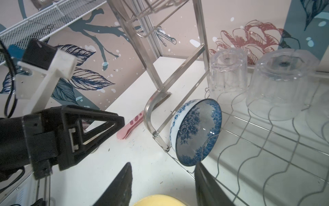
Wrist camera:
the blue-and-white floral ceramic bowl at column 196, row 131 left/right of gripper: right
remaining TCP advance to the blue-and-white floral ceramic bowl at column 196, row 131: 12.3 centimeters
